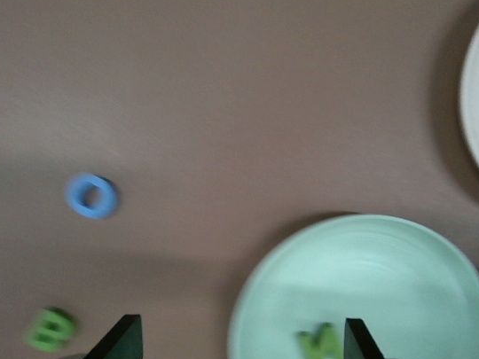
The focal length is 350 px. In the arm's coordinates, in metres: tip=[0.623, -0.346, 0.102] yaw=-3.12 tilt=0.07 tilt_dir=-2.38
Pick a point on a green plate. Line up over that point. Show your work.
Green plate: pixel (381, 270)
Where the gripper would land: (245, 278)
Error right in the picture ≈ 0.108 m
Error up in the picture ≈ 0.004 m
Picture right, in the arm's axes = (cos(yaw), sin(yaw)) = (cos(-3.12), sin(-3.12)) = (-1.000, -0.022)
Picture up, in the arm's axes = (-sin(yaw), cos(yaw)) = (0.022, -1.000)
Move = error right * picture right + error up * picture up = 0.108 * (-1.000, -0.022) + 0.004 * (0.022, -1.000) = (-0.108, -0.006) m
Target = tip + move = (0.623, -0.346) + (-0.108, -0.006) = (0.515, -0.352) m
Length of the move = sqrt((-0.108)^2 + (-0.006)^2) = 0.108 m
Already lined up (within 0.02 m)? 0.108 >= 0.02, so no
